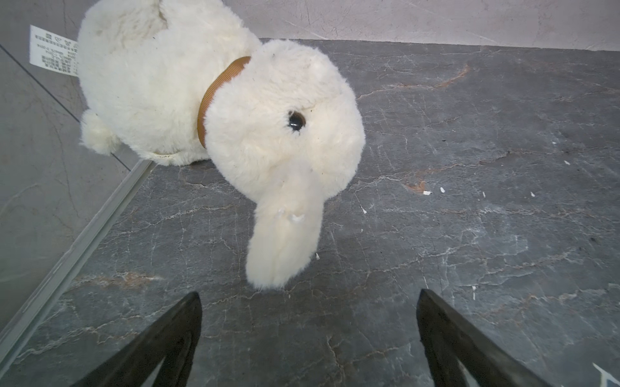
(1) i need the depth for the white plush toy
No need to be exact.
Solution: I'd say 153 mm.
